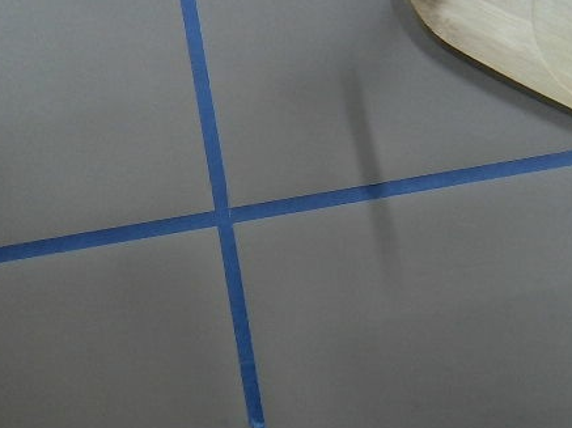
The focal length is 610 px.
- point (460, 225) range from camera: 15.4 in
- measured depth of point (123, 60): 15.8 in
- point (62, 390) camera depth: 15.4 in
